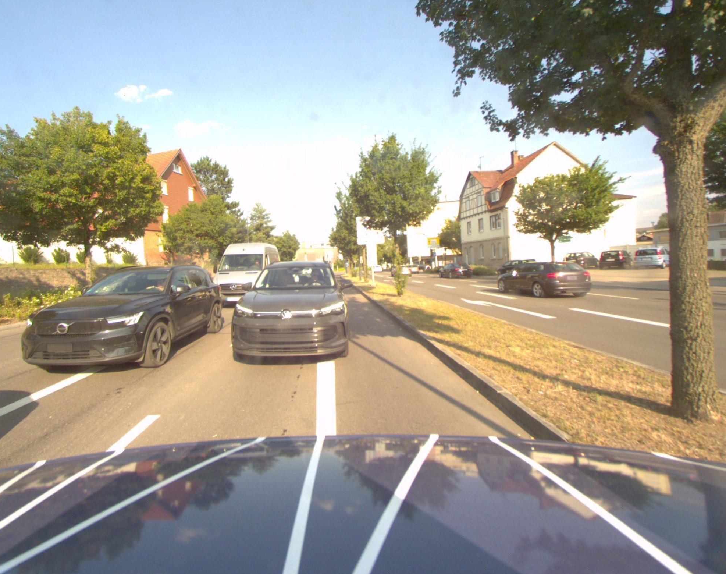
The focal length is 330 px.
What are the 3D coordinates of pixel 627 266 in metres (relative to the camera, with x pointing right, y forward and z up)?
(22.03, 31.49, 1.85)

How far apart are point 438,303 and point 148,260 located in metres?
29.2

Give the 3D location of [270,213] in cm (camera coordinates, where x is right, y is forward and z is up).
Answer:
(-1468, 5038, 1152)

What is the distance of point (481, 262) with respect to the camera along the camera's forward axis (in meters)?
40.7

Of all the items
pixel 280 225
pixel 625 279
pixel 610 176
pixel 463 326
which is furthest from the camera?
pixel 280 225

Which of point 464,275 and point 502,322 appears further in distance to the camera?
point 464,275

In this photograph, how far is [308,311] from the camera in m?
4.87

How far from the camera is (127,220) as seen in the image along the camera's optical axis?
49.5ft

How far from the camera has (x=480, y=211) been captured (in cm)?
3981

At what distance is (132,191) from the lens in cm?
1356

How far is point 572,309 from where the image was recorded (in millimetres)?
11566

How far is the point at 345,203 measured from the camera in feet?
78.7

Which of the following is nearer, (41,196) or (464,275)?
(41,196)

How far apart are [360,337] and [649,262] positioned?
91.3 ft

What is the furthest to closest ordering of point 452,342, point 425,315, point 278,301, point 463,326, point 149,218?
point 149,218 → point 425,315 → point 463,326 → point 452,342 → point 278,301

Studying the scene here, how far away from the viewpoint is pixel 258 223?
159 feet

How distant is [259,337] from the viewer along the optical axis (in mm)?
4589

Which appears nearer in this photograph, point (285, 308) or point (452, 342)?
point (285, 308)

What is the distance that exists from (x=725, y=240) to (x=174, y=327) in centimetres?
6215

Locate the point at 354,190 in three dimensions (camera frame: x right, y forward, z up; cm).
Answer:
(-41, 1263, 367)

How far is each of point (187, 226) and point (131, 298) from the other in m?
19.3

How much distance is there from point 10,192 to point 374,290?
1784cm

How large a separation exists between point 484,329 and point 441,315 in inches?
77.7
